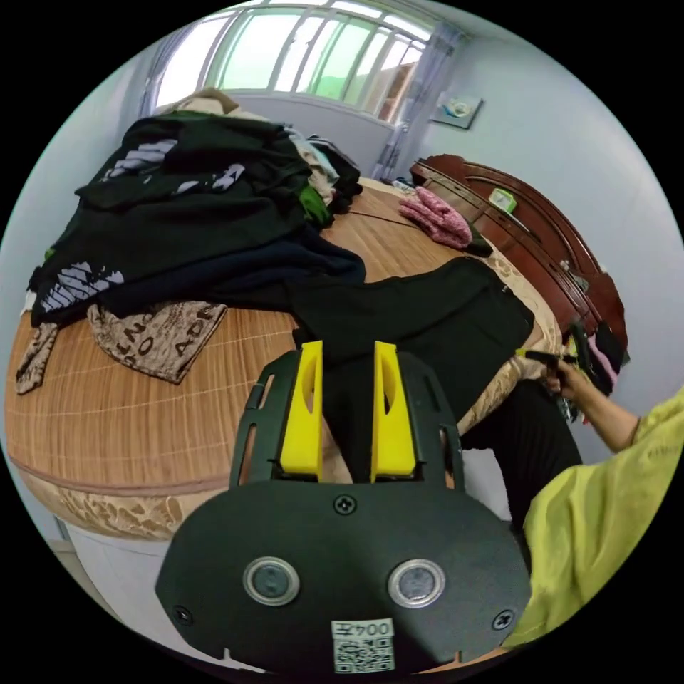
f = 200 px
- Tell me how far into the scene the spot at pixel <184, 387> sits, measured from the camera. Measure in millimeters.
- About 196 millimeters from the camera.
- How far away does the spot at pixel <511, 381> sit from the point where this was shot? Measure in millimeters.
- I'd estimate 426 millimeters.
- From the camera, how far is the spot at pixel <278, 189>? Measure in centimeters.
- About 28.4 centimeters from the camera.
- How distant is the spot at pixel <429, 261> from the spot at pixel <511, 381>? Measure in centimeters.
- Best guess: 47.1 centimeters.
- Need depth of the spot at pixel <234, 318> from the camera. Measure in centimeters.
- The depth is 27.3 centimeters.
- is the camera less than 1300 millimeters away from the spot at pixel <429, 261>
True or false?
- True
